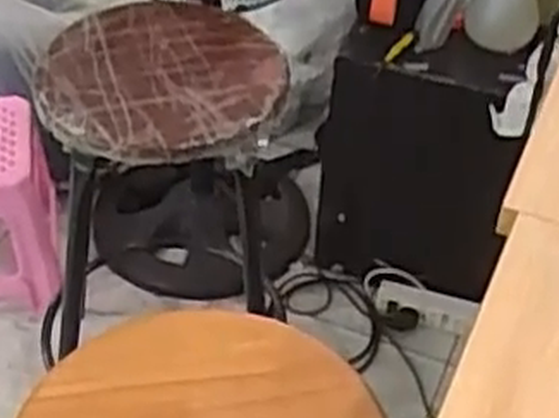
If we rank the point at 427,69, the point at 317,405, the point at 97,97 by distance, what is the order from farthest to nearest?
the point at 427,69, the point at 97,97, the point at 317,405

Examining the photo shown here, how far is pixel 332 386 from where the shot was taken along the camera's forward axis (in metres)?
0.81

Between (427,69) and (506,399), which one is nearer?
(506,399)

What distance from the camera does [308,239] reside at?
1.68 m

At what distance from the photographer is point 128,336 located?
2.846ft

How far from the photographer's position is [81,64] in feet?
3.80

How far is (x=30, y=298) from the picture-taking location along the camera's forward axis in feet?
5.29

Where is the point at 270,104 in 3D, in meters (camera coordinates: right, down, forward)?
(-0.009, -0.114, 1.121)

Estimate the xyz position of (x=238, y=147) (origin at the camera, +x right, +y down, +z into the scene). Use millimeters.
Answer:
(-45, -68, 1125)

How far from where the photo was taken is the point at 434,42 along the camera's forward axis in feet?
4.91

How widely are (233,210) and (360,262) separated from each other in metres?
0.23

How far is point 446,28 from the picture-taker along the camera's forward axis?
1.48 m

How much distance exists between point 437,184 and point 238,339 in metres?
0.77

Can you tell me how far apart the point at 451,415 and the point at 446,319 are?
1.07 meters

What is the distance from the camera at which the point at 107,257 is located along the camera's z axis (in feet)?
5.48

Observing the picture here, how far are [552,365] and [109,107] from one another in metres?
0.64

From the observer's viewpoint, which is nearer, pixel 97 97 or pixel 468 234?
pixel 97 97

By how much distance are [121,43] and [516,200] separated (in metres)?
0.63

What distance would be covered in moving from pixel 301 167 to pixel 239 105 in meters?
0.81

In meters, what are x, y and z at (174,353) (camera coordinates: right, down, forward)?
(-0.085, 0.117, 0.840)

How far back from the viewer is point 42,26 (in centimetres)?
157.8

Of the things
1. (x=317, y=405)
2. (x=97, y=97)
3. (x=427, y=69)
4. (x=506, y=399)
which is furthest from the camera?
(x=427, y=69)

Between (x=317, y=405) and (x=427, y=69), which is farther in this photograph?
(x=427, y=69)
